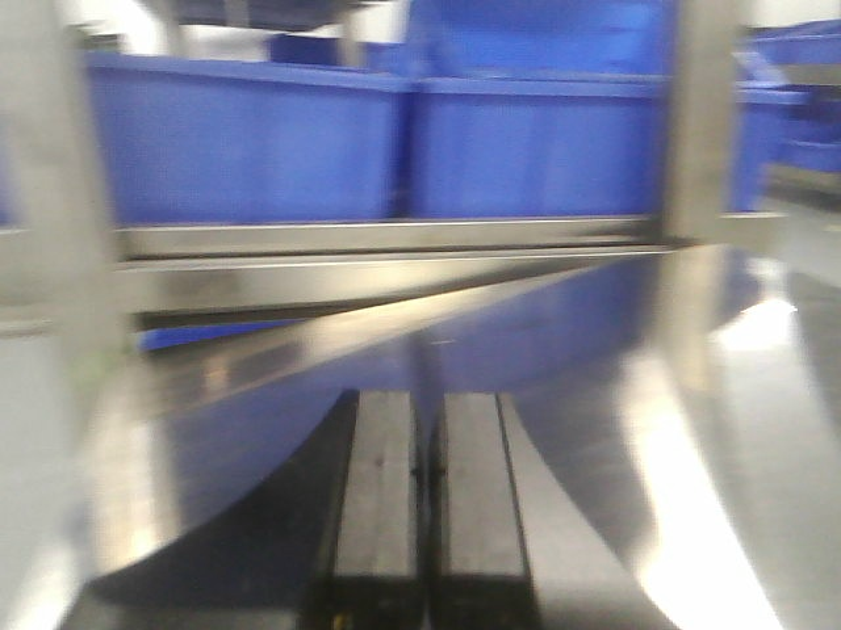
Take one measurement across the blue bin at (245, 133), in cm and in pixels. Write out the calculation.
Real span ≈ 15.4 cm
Endpoints: (240, 223), (249, 63)
Span in pixels = √((249 − 240)² + (223 − 63)²) = 160 px
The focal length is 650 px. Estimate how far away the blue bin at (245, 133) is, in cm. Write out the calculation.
Depth = focal length × real span / span in pixels = 650 × 15.4 / 160 = 62.6 cm
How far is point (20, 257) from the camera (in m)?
0.569
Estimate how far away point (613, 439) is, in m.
0.394
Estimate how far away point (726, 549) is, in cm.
31.2
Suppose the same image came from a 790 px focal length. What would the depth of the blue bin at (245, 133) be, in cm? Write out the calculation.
Depth = focal length × real span / span in pixels = 790 × 15.4 / 160 = 76.0 cm
